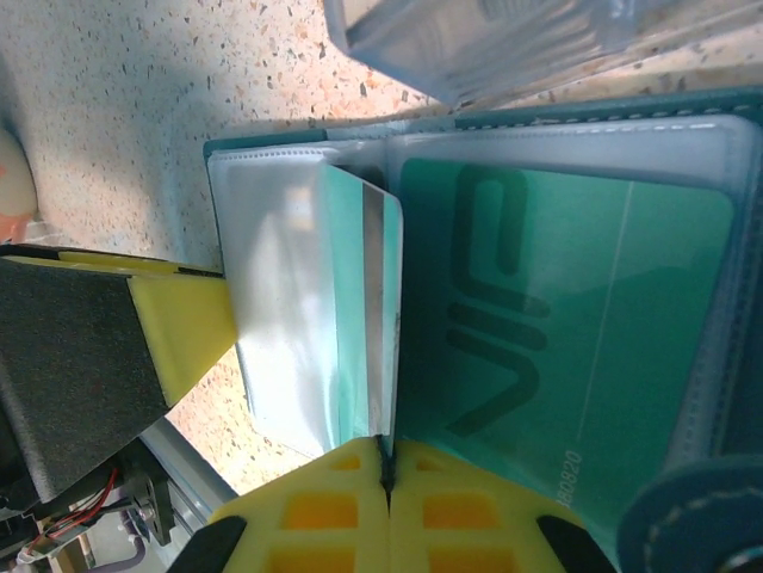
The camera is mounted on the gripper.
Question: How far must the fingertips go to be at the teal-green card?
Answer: about 47 millimetres

